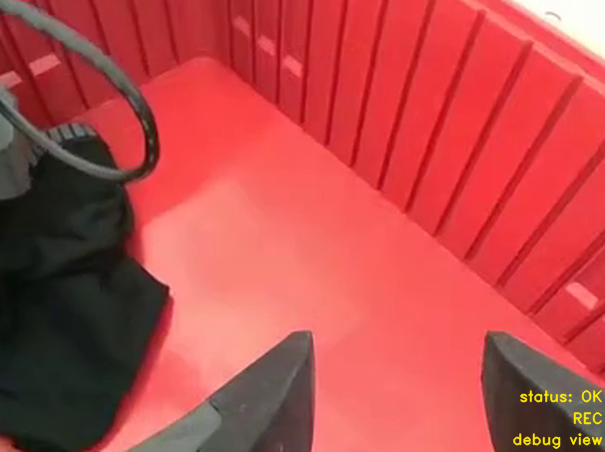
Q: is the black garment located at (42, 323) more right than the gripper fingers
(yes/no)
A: No.
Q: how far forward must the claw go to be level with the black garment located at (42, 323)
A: Around 21.2 centimetres.
